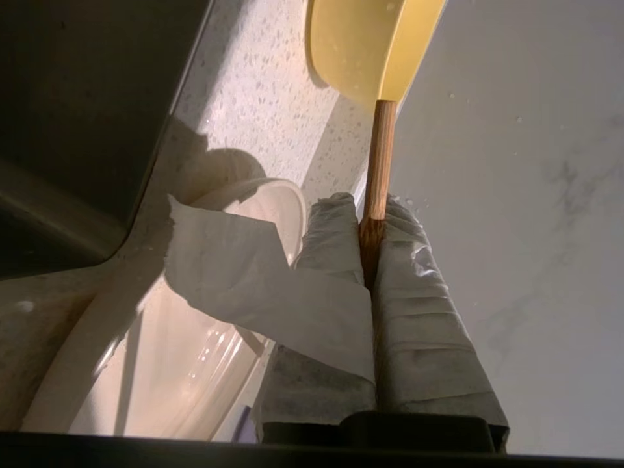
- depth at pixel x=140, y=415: 20 cm
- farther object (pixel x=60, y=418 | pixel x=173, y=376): pixel x=173, y=376
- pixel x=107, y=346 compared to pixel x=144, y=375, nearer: pixel x=107, y=346
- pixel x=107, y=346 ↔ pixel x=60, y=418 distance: 2 cm
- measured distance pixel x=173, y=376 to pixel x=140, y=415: 3 cm
